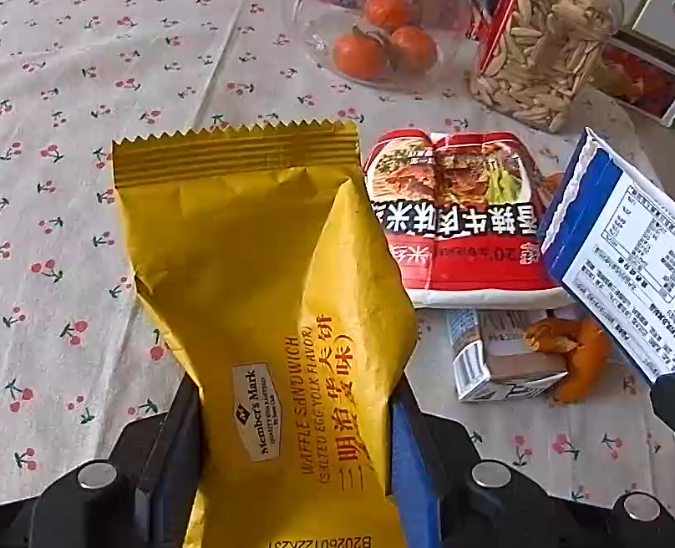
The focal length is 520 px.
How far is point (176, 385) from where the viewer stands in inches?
8.88

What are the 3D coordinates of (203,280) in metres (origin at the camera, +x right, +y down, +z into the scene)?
(-0.030, 0.002, 0.113)

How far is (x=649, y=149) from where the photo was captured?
985 millimetres

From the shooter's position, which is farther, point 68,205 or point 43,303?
point 68,205

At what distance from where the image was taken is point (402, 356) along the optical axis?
0.108 m

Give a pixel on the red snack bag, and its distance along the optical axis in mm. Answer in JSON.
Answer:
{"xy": [459, 217], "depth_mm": 225}

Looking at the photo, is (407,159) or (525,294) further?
(407,159)

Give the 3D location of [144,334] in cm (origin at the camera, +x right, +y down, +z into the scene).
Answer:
(-9.1, 3.0, 23.3)

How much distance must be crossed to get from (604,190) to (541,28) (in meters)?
0.226

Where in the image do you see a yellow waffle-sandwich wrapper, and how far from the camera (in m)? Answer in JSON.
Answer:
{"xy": [271, 301], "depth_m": 0.116}

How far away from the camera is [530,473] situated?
238 millimetres

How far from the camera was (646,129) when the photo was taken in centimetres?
102.5

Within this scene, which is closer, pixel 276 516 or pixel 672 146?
pixel 276 516

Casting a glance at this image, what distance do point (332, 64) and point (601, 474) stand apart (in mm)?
325

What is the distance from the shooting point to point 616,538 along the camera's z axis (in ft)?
0.218

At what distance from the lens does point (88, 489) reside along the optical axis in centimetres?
7.0

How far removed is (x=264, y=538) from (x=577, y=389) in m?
0.205

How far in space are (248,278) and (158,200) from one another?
0.088 feet

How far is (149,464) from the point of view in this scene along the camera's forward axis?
8.0 centimetres
